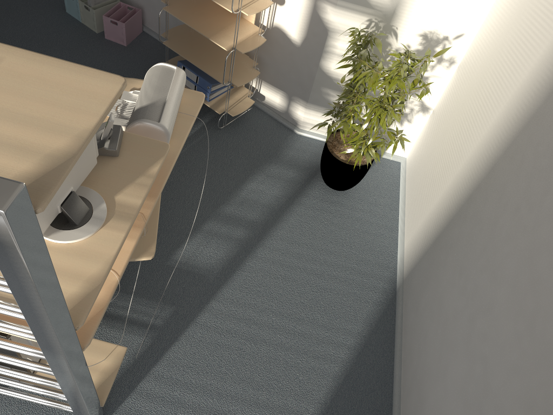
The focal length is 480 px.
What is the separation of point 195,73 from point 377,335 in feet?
6.70

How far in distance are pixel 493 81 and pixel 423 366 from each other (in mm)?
1379

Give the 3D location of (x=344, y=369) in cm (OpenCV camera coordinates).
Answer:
(35, 82, 243)

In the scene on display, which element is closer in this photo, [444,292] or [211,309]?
[444,292]

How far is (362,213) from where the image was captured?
3105mm

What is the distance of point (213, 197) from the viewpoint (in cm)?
296

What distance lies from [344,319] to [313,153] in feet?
4.12

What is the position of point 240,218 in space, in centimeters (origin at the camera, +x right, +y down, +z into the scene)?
(-22, 6, 290)

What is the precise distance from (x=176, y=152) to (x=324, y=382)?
133 cm

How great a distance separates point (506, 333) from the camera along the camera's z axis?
1604 millimetres

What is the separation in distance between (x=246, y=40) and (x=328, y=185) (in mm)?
1056

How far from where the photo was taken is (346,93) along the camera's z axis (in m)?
2.95

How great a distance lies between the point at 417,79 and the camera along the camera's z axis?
2454 millimetres

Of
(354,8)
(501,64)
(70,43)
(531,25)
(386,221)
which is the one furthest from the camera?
(70,43)

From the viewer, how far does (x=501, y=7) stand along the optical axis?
2.42 metres

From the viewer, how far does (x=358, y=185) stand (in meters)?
3.25

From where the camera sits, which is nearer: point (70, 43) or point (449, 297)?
point (449, 297)

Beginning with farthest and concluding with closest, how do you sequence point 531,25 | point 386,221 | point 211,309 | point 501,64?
point 386,221 > point 211,309 > point 501,64 > point 531,25

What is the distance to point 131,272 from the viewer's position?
255 cm

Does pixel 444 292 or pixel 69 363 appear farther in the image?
pixel 444 292

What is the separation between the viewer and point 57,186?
1019mm

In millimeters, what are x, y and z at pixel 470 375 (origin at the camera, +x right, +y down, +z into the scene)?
(714, 618, 1761)

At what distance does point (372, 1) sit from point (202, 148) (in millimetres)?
1383
